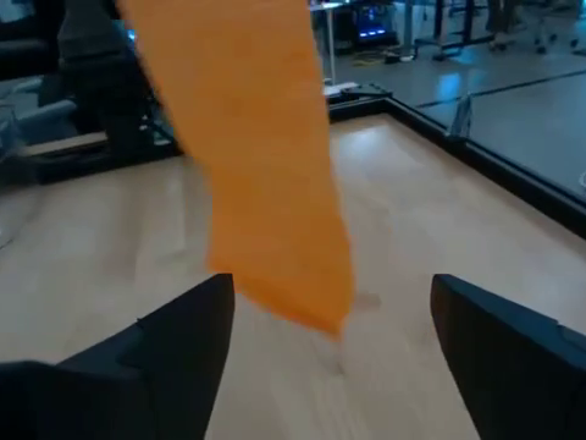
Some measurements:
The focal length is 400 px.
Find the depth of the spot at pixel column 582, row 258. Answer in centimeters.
28.2 centimeters
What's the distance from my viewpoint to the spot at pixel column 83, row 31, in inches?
17.6 inches
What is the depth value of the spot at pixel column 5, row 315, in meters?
0.304 meters
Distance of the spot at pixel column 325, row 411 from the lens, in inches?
8.3 inches
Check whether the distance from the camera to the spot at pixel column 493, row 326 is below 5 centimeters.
no
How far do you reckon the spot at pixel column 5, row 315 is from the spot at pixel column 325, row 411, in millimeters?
260 millimeters
